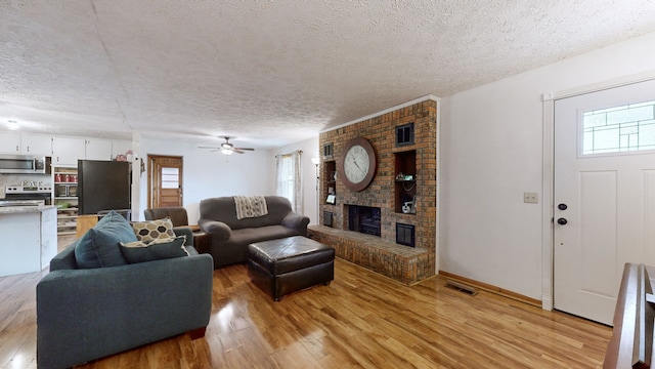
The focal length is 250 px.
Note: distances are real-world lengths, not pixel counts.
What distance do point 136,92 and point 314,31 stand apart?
253 centimetres

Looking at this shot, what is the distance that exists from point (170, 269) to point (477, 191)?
10.5ft

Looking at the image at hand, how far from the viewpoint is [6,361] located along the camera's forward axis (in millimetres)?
1676

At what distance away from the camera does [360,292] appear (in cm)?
278

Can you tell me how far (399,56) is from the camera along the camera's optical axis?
2.21 meters

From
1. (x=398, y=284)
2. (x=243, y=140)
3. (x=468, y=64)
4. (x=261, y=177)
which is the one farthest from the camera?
(x=261, y=177)

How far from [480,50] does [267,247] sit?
289 cm

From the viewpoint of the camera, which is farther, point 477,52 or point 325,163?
point 325,163

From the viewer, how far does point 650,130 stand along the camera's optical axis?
1925 millimetres

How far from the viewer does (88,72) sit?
8.06 feet

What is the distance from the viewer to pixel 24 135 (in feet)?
17.2

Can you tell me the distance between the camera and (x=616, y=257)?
2074 mm

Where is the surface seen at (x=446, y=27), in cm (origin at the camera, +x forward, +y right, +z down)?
(178, 85, -113)

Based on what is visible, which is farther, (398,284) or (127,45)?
(398,284)

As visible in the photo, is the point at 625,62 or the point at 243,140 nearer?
the point at 625,62

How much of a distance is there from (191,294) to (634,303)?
2453 mm

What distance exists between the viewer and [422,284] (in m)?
3.01

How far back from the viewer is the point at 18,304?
2.44 metres

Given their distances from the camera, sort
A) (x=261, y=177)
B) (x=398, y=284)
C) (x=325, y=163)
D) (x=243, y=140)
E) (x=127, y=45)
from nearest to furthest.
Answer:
(x=127, y=45), (x=398, y=284), (x=325, y=163), (x=243, y=140), (x=261, y=177)

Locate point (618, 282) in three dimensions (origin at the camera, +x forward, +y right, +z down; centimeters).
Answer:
(206, 241, 81)

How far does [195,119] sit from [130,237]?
266 cm

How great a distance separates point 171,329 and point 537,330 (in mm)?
2920

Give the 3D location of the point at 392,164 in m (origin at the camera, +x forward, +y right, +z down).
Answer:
(3.65, 0.95, -0.29)
